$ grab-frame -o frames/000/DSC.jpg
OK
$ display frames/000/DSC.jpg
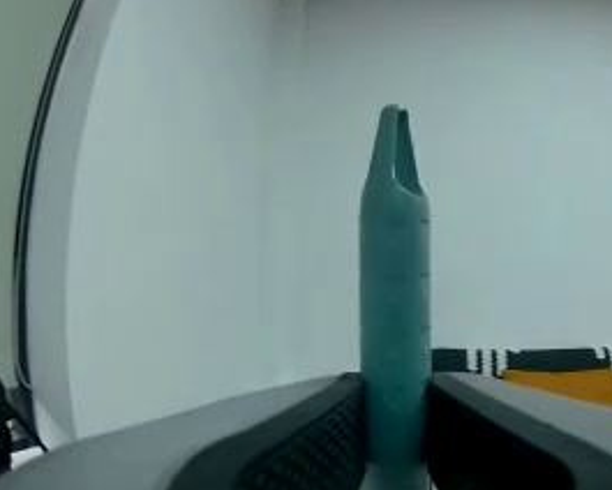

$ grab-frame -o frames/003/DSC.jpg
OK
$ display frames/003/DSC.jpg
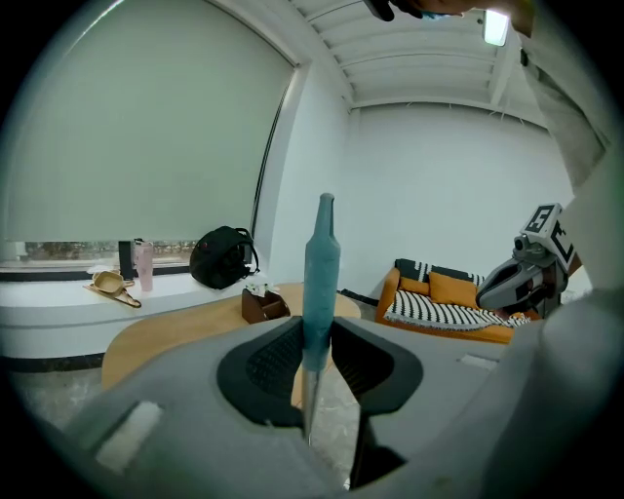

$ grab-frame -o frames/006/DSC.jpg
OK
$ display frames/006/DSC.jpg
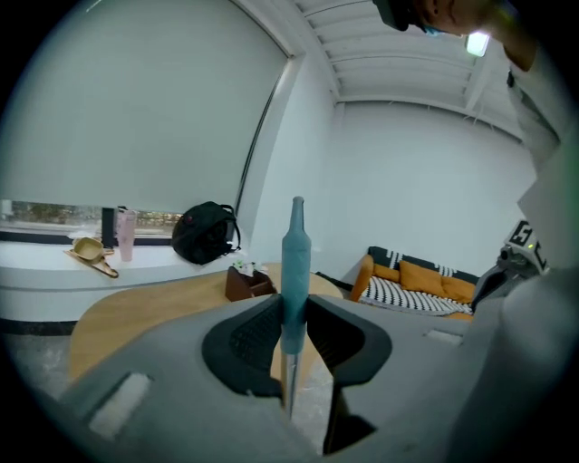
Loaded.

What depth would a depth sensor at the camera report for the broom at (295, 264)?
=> Approximately 0.09 meters.
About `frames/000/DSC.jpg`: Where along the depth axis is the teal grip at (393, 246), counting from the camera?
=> Approximately 0.09 meters.
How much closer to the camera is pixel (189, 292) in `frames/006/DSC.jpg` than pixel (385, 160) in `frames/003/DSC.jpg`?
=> 1.16 meters.
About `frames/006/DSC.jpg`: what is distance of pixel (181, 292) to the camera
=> Approximately 0.37 meters.
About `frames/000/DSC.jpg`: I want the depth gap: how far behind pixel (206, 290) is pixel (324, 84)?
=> Approximately 0.33 meters.
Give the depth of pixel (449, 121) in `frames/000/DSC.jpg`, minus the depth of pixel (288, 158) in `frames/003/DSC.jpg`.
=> 0.48 meters.
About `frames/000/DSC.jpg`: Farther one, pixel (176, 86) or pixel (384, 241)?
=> Pixel (176, 86).
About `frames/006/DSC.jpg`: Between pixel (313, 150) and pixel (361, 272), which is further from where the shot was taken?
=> Pixel (313, 150).
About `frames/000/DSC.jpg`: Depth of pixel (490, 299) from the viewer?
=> Approximately 1.43 meters.
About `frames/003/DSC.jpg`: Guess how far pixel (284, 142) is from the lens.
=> Approximately 1.03 meters.
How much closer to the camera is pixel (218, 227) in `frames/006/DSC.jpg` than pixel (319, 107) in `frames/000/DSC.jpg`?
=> 1.01 meters.
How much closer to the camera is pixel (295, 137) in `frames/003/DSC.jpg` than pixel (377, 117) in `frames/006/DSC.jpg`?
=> 0.33 meters.
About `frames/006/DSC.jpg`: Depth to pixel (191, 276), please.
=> Approximately 0.70 meters.
